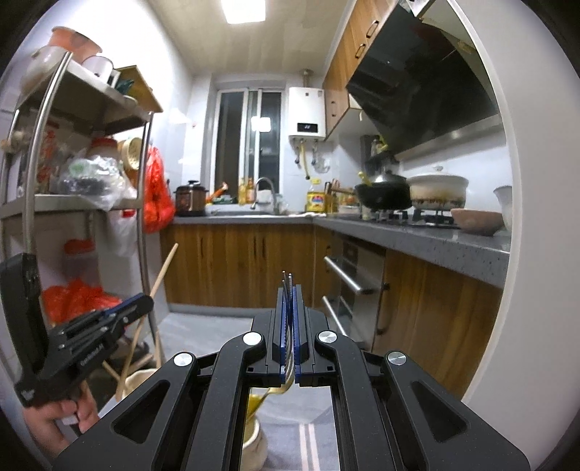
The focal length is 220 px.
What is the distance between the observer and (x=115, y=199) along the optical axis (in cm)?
54.8

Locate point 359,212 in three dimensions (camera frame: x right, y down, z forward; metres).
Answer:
(0.503, -0.199, 1.577)

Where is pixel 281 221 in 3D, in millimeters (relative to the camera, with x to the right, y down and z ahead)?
(-64, -127, 1566)

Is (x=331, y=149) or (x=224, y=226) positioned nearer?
(x=224, y=226)

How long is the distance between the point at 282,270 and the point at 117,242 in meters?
1.125

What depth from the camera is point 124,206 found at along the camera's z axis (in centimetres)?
62.7

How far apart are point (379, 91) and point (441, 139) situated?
44.0cm

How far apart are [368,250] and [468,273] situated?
1.424 ft

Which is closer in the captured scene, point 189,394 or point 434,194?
point 189,394

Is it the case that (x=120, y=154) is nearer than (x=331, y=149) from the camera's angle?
Yes

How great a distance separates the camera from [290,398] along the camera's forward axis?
2.769ft

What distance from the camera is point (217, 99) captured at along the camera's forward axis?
6.781 ft

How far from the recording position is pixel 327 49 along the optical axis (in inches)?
58.61

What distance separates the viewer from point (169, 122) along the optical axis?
1.513 meters

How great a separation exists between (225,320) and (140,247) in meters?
1.025

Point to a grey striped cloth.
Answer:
[308, 440]

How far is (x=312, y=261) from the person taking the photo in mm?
1628

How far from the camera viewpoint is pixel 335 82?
1.472 metres
